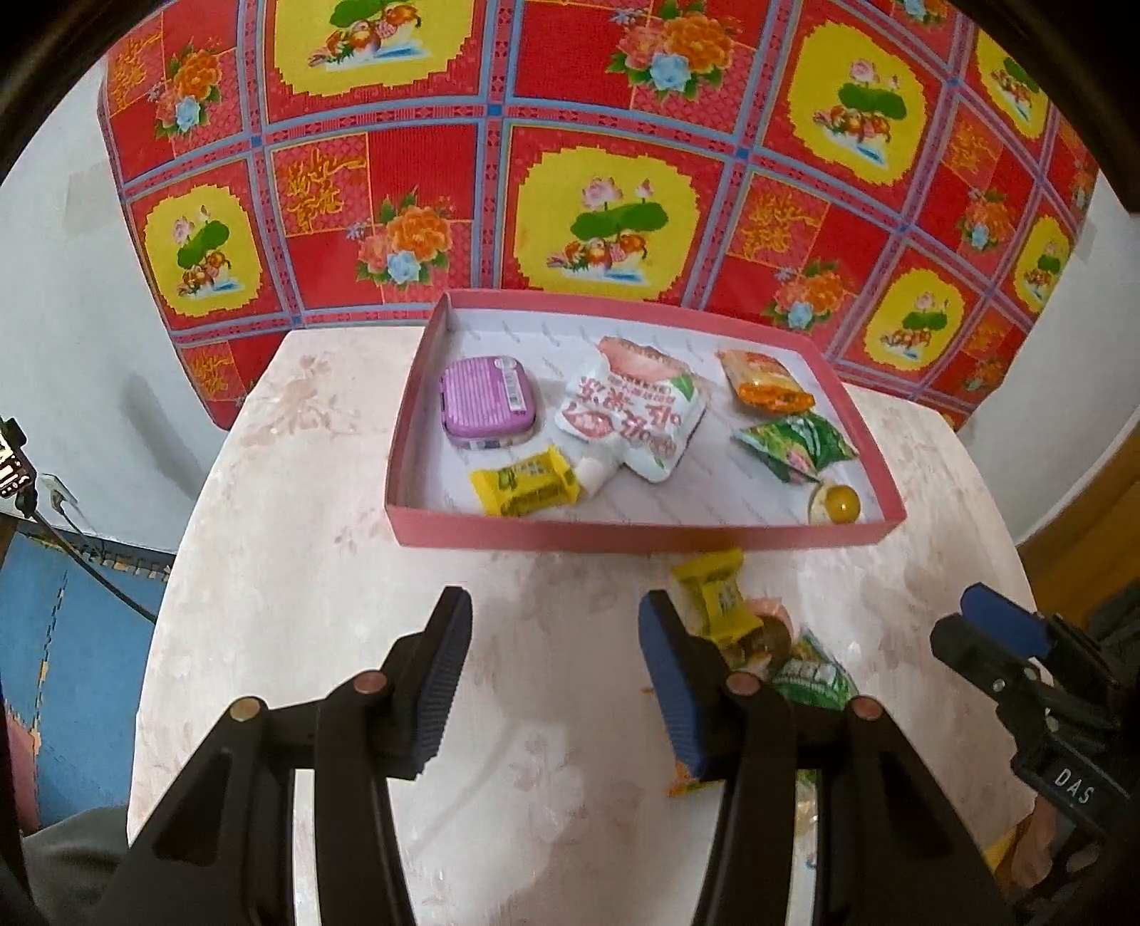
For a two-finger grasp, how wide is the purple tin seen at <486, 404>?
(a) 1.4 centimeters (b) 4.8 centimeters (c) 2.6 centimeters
(b)

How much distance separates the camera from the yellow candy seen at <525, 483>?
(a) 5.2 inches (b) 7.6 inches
(b)

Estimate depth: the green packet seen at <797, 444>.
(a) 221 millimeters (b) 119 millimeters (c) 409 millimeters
(a)

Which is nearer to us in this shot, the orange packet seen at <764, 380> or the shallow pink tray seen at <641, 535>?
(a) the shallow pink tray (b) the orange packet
(a)

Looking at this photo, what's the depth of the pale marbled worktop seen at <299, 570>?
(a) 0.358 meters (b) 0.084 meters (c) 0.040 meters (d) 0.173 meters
(d)

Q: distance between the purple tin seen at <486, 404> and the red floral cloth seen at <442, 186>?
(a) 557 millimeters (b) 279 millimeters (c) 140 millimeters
(c)

